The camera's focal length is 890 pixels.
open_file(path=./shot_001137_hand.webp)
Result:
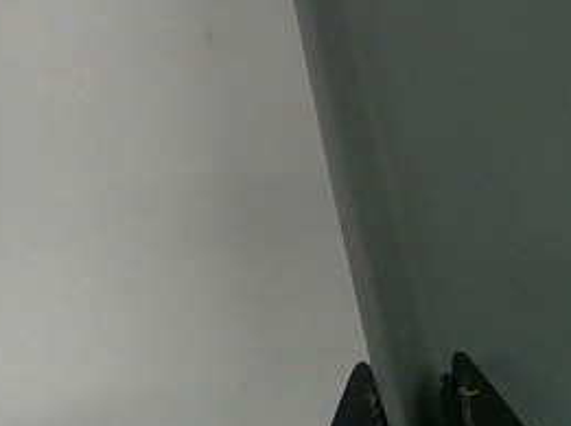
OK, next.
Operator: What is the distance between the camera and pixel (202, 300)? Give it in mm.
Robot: Roughly 186 mm
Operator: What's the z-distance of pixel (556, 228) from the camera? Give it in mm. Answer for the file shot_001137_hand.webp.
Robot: Roughly 116 mm
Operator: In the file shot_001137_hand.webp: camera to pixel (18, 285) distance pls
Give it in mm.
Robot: Roughly 190 mm
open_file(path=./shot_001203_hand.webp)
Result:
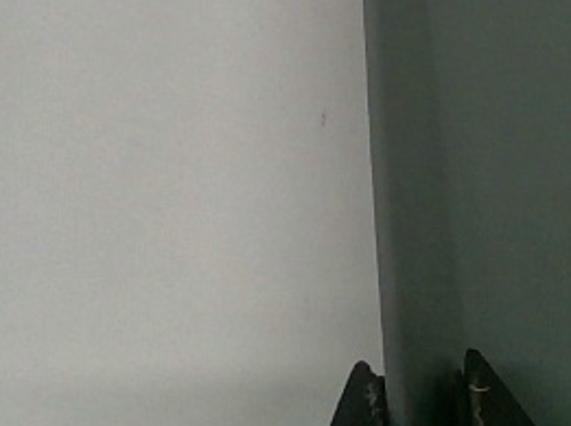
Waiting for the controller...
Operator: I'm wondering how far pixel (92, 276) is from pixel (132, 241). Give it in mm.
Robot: Roughly 10 mm
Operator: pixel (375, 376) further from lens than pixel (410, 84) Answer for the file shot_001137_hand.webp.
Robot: No
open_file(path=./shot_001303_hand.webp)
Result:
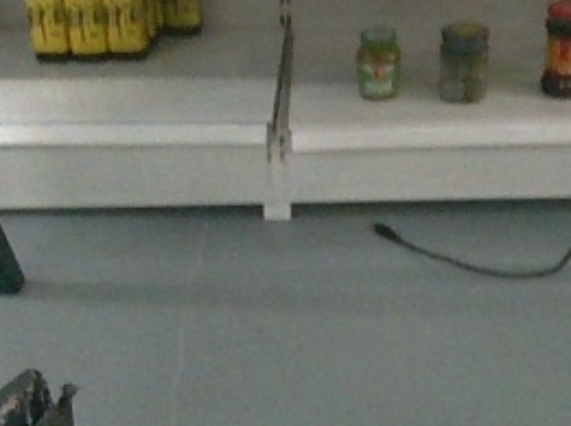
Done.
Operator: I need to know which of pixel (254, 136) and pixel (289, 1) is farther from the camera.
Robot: Pixel (289, 1)
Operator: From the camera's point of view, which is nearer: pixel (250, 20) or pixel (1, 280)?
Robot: Pixel (1, 280)
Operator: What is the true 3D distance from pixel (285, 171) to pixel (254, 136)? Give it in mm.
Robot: Roughly 76 mm
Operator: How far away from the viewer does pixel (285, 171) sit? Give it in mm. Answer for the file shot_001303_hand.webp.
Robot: Roughly 1314 mm
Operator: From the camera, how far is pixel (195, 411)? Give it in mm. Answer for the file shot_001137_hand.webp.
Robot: Roughly 176 mm
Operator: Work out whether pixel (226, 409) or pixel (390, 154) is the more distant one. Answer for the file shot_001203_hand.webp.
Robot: Pixel (226, 409)
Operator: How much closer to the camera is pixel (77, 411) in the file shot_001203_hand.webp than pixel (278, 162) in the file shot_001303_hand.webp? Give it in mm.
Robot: 1142 mm
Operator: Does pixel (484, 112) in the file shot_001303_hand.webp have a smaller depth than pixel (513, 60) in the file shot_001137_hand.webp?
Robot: No
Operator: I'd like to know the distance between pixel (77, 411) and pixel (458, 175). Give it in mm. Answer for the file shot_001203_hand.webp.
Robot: Roughly 83 mm
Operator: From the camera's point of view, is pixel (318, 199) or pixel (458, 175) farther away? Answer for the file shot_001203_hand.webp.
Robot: Pixel (318, 199)
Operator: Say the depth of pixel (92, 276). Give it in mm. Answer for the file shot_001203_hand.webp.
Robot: Roughly 176 mm
